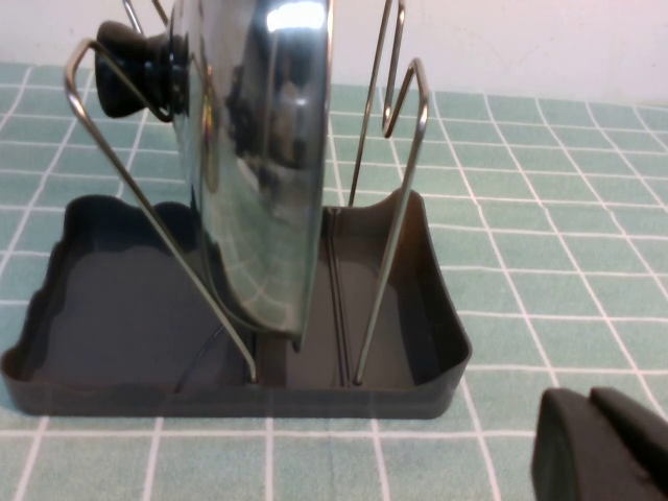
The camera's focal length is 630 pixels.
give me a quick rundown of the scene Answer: A shiny pot lid with a black knob stands upright in a holder with a dark plastic tray base and bent wire supports. The holder sits on a green tiled surface with pale grout lines, with a plain whitish wall behind it. A dark, blurry shape pokes in at the bottom right corner.
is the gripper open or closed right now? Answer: Can't tell, only a dark blurry part that may be the gripper shows at the bottom right corner.
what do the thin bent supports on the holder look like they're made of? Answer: Metal wire
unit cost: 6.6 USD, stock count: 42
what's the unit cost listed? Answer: The unit cost is 6.6 USD.
Say the depth of the black knob at [130, 68]. Answer in m. Answer: 0.249 m
